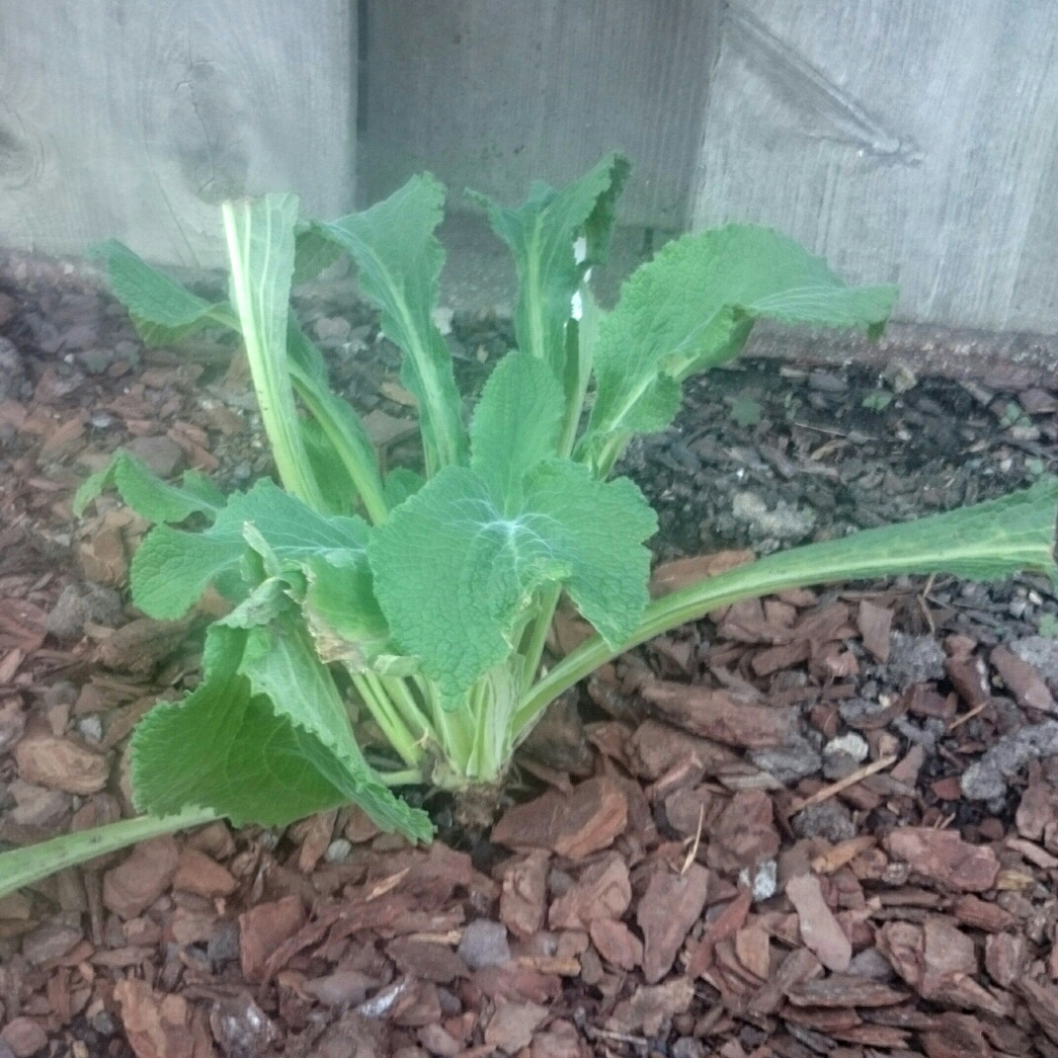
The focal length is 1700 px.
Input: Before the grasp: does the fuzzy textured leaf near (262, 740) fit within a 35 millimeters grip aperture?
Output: No
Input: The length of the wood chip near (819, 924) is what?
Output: 47 millimeters
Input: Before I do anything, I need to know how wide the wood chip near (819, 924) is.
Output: 16 millimeters
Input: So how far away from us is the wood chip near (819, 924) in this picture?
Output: 760 millimeters
